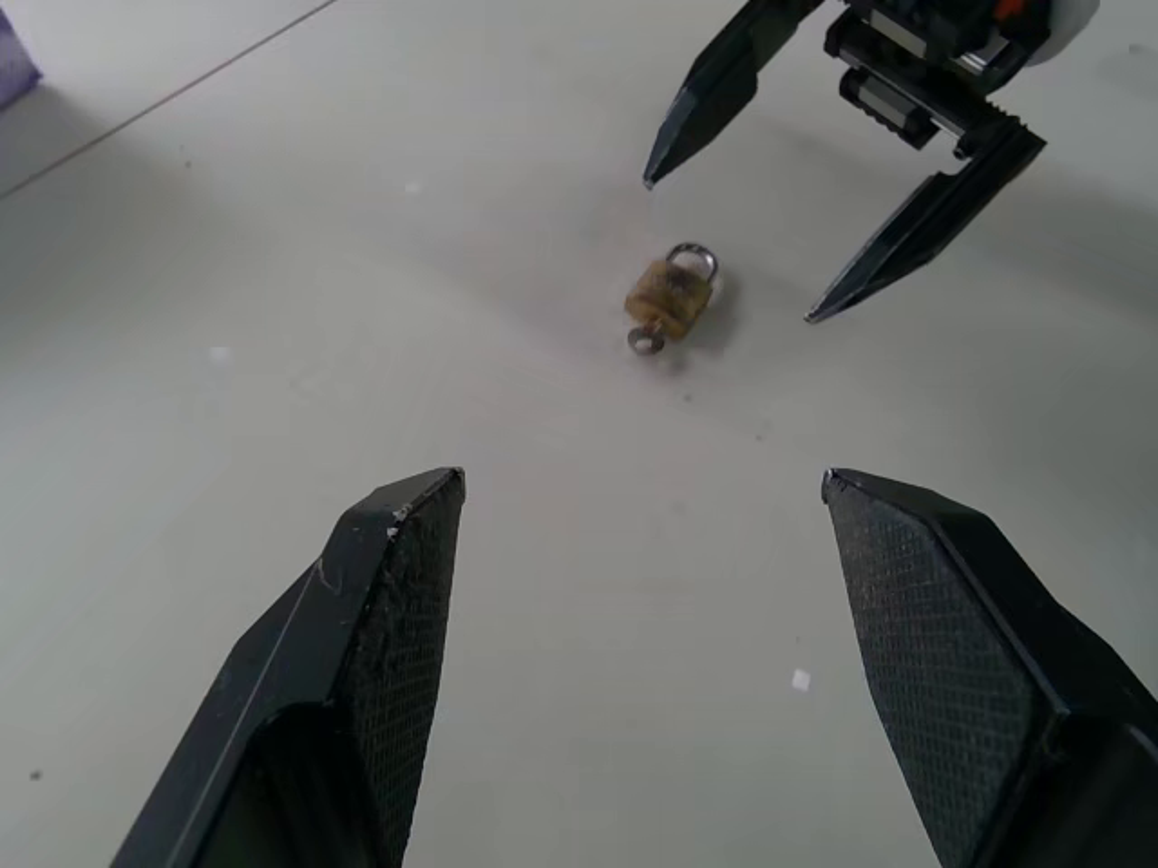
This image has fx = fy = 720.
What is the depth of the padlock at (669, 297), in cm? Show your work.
True span ~ 2.4 cm
Opposite edges: (639, 277), (697, 317)
Span in pixels = sqrt((697 - 639)**2 + (317 - 277)**2) = 70 px
Depth = focal length * true span / span in pixels = 720 * 2.4 / 70 = 24.7 cm
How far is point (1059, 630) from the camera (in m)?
0.06
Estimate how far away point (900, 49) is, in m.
0.20
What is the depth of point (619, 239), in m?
0.26
